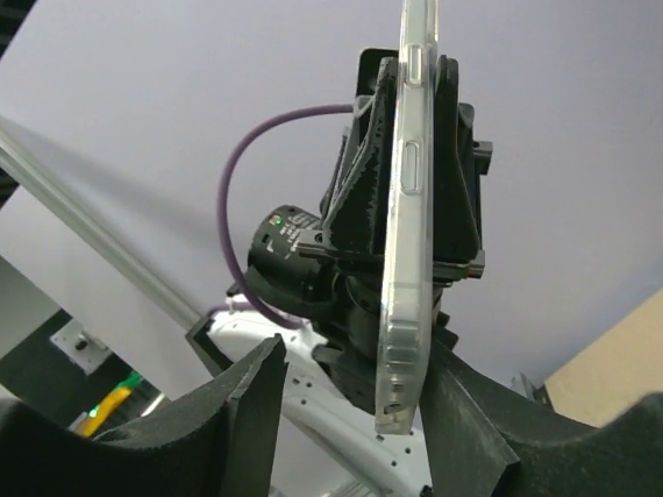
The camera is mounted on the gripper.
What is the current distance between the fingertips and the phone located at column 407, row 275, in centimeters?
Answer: 4.2
